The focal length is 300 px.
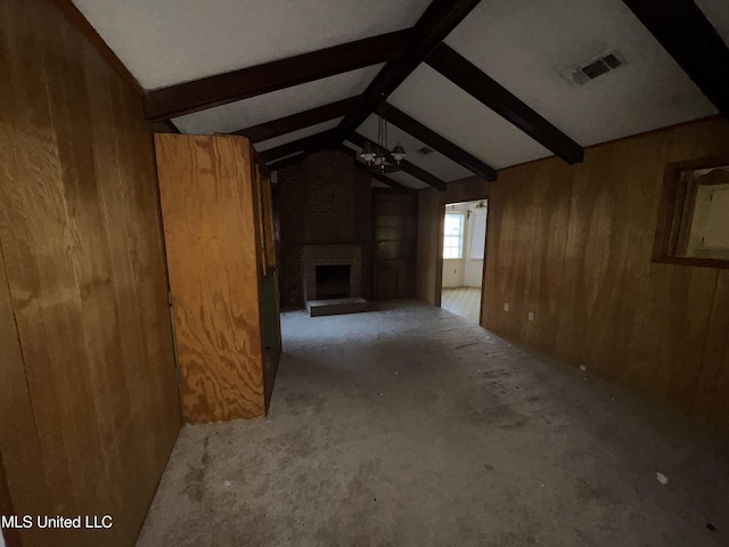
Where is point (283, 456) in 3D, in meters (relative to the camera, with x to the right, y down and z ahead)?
(-0.53, 1.19, 1.95)

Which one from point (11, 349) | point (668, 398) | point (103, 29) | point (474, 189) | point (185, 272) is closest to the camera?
point (11, 349)

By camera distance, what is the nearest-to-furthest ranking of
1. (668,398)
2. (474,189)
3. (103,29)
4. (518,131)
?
(103,29), (668,398), (518,131), (474,189)

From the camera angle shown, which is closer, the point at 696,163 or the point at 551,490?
the point at 551,490

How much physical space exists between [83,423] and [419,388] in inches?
92.2

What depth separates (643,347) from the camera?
262 cm

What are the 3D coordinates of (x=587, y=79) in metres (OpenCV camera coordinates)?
(1.65, -1.44, 2.23)

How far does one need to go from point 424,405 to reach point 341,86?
307 cm

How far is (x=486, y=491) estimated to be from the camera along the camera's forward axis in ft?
5.53

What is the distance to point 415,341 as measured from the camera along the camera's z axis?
3977mm

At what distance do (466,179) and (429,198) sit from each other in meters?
1.14

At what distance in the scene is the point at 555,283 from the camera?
11.2 ft

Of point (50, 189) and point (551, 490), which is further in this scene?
point (551, 490)

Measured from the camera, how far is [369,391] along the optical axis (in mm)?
2734

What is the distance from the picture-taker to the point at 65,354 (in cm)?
102

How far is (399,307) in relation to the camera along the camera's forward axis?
5.80m

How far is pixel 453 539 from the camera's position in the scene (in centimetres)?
143

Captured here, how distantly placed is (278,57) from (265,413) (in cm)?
261

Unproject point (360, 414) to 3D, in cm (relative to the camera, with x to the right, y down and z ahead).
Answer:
(-3, 112, 240)

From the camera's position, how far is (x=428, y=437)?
2.13m

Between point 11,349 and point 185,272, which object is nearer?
point 11,349

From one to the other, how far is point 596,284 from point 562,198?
98cm

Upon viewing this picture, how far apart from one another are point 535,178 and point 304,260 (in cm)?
376
